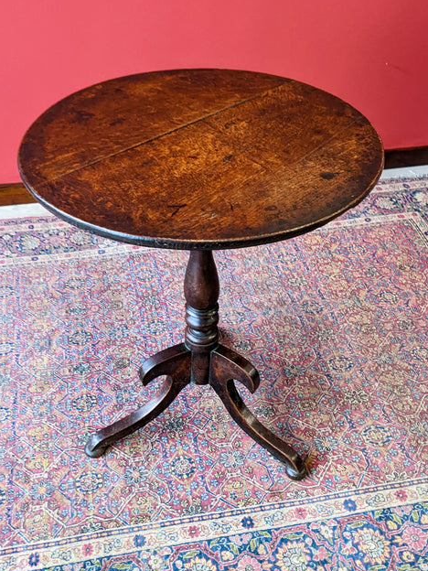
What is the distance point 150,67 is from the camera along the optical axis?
9.22ft

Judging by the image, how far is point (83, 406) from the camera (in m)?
2.10

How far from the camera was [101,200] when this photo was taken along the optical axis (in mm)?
1391

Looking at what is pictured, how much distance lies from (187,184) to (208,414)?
92 centimetres

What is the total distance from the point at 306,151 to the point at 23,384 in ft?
4.16

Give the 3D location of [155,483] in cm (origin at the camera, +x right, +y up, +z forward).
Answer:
(-17, -60, 188)

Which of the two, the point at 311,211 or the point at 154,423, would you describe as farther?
the point at 154,423

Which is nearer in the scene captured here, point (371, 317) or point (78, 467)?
point (78, 467)

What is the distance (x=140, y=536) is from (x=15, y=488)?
413mm

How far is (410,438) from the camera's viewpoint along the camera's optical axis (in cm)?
202

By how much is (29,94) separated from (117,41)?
46 cm

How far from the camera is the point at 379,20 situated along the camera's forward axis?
2939 mm

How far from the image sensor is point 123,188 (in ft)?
4.71

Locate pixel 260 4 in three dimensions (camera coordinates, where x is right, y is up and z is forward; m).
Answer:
(0.21, 1.26, 2.76)

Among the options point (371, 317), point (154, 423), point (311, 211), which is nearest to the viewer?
point (311, 211)

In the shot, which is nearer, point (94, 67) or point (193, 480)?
point (193, 480)

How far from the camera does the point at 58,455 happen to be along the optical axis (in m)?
1.95

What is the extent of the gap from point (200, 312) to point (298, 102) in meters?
0.69

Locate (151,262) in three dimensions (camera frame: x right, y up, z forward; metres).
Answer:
(-0.27, 0.10, 2.70)

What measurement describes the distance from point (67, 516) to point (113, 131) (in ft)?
3.58

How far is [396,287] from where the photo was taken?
8.59ft

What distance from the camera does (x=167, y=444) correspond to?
6.54 feet

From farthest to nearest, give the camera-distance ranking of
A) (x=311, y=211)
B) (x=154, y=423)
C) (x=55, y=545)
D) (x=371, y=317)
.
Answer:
1. (x=371, y=317)
2. (x=154, y=423)
3. (x=55, y=545)
4. (x=311, y=211)
